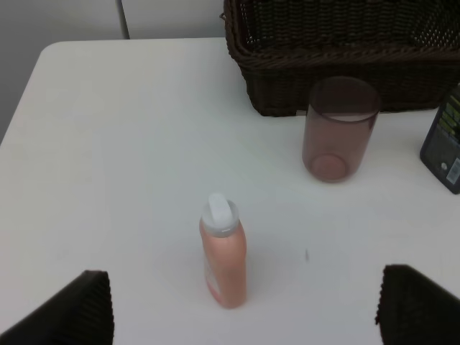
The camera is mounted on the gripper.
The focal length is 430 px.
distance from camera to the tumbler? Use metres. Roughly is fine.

0.40

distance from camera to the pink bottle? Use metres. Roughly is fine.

0.32

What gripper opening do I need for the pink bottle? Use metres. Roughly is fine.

0.03

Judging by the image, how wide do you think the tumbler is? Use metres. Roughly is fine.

0.06

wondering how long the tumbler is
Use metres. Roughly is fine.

0.11

